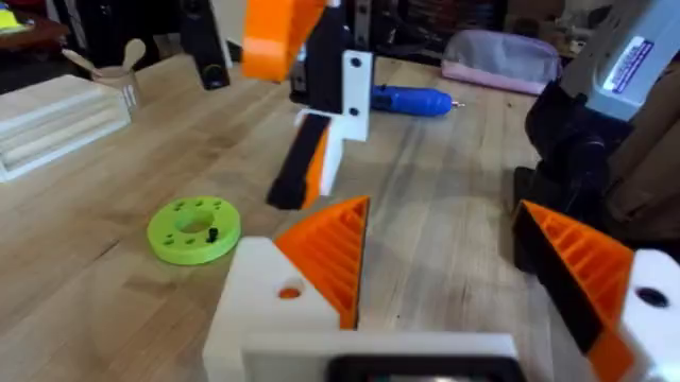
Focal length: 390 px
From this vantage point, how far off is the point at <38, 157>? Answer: It's roughly 48.9 cm from the lens.
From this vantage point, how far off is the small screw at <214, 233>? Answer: It's roughly 37.7 cm from the lens.
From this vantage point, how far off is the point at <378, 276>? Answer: It's roughly 38.0 cm from the lens.
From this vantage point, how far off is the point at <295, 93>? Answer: It's roughly 31.1 cm from the lens.
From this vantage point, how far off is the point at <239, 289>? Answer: It's roughly 11.0 cm from the lens.
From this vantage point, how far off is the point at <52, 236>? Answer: It's roughly 39.5 cm from the lens.
